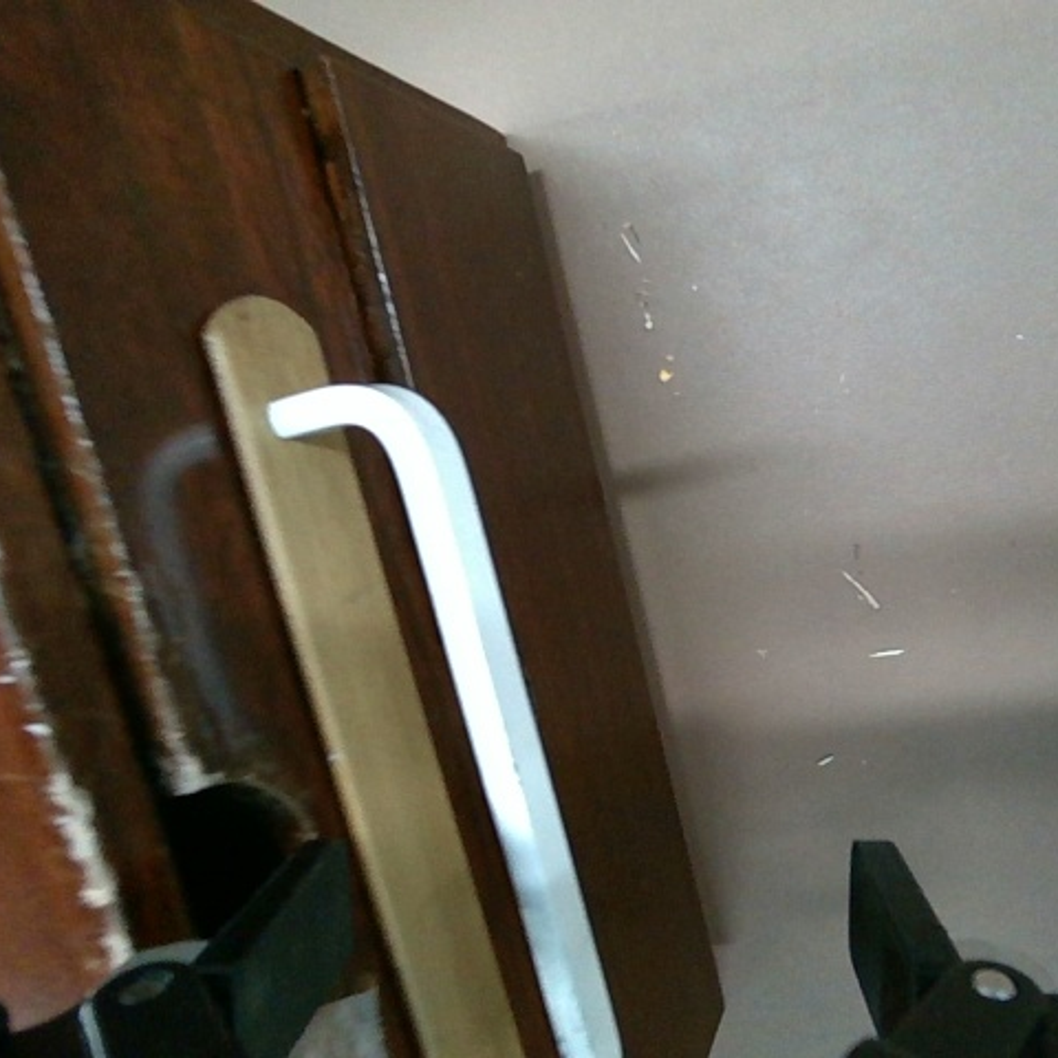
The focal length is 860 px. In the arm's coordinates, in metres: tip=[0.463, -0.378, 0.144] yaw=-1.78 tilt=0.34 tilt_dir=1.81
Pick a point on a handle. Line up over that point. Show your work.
Handle: pixel (583, 970)
Spot straight below the gripper: (754, 619)
Gap right in the picture ≈ -0.005 m
Gap up in the picture ≈ -0.028 m
Picture right, in the arm's axes = (cos(yaw), sin(yaw)) = (cos(-1.78), sin(-1.78)) = (-0.208, -0.978)
Picture up, in the arm's axes = (-sin(yaw), cos(yaw)) = (0.978, -0.208)
Move = gap right × picture right + gap up × picture up = -0.005 × (-0.208, -0.978) + (-0.028) × (0.978, -0.208) = (-0.026, 0.011) m
Goal = tip + move = (0.463, -0.378) + (-0.026, 0.011) = (0.437, -0.367) m
Length of the move = √((-0.026)² + 0.011²) = 0.028 m
Lined up already (within 0.02 m)? 0.028 ≥ 0.02, so no
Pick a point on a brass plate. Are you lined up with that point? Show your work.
Brass plate: pixel (340, 704)
Spot straight below the gripper: (754, 619)
Gap right in the picture ≈ -0.049 m
Gap up in the picture ≈ 0.032 m (measured in the arm's xy plane; from this camera angle, the point appears below the landing spot)
Picture right, in the arm's axes = (cos(yaw), sin(yaw)) = (cos(-1.78), sin(-1.78)) = (-0.208, -0.978)
Picture up, in the arm's axes = (-sin(yaw), cos(yaw)) = (0.978, -0.208)
Move = gap right × picture right + gap up × picture up = -0.049 × (-0.208, -0.978) + 0.032 × (0.978, -0.208) = (0.041, 0.041) m
Goal = tip + move = (0.463, -0.378) + (0.041, 0.041) = (0.504, -0.337) m
Length of the move = √(0.041² + 0.041²) = 0.058 m
Lined up (within 0.02 m)? 0.058 ≥ 0.02, so no
